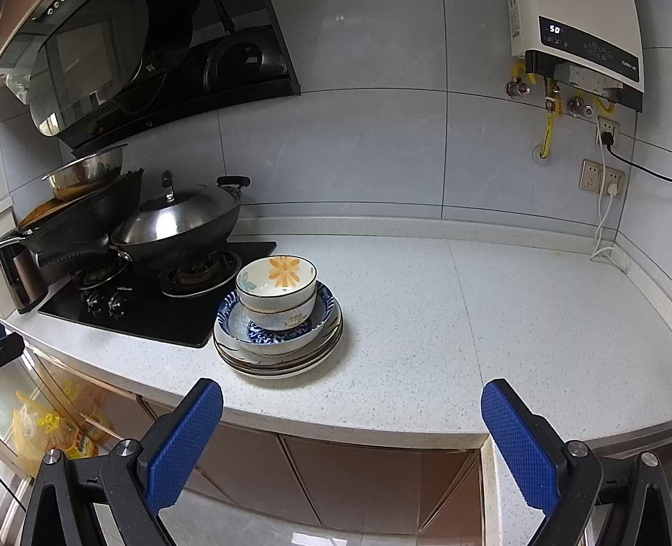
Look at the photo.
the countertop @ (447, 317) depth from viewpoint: 50.3 cm
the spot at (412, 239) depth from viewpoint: 78.0 cm
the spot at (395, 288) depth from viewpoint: 58.5 cm
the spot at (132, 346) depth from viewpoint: 47.6 cm
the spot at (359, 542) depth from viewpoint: 72.6 cm
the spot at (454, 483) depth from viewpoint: 39.9 cm
